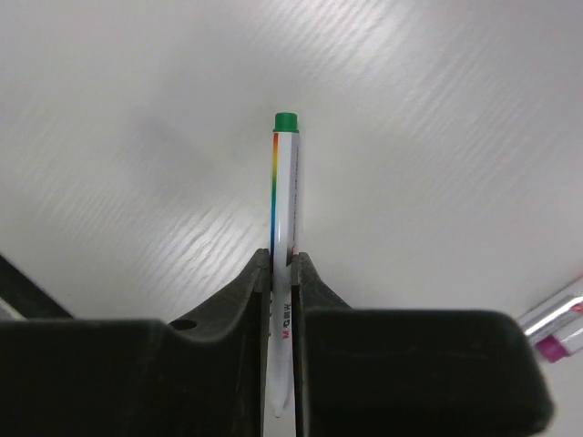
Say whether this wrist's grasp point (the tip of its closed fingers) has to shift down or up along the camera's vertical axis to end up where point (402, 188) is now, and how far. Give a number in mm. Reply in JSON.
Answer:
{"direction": "up", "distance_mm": 28}

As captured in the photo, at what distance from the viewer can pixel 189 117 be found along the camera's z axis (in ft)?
0.49

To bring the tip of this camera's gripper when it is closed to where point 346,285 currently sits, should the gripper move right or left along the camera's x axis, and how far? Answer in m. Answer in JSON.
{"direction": "right", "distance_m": 0.023}

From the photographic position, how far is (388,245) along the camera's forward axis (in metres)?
0.14

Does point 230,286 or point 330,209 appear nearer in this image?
point 230,286

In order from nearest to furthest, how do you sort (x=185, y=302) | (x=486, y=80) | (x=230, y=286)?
(x=230, y=286), (x=486, y=80), (x=185, y=302)

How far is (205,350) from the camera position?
0.142 feet

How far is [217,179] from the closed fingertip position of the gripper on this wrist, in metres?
0.04

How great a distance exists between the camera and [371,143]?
0.464 feet

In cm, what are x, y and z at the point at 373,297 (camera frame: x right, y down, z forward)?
(3.1, 3.4, 14.9)

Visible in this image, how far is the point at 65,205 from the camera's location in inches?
6.34

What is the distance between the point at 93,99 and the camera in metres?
0.15

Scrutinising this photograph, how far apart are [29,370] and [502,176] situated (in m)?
0.15

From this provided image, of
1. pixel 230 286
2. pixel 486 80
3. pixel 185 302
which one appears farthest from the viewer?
pixel 185 302

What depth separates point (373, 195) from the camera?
0.471 ft

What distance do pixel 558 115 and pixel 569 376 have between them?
10.4 centimetres

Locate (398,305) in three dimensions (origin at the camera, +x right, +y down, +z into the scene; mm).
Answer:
(41, 37, 148)

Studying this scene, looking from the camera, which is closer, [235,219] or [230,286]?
[230,286]

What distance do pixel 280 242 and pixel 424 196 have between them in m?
0.06

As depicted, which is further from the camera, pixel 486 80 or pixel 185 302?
pixel 185 302

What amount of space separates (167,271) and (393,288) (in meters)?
0.10

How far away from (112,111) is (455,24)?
0.14 m

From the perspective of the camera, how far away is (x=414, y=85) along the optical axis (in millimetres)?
137

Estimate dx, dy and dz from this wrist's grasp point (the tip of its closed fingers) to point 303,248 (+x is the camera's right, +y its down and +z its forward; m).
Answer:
(0.005, -0.003, 0.000)

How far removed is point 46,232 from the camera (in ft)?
0.54

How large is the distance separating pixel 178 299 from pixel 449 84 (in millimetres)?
144

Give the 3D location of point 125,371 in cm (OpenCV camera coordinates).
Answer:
(-1.5, 1.3, 3.0)
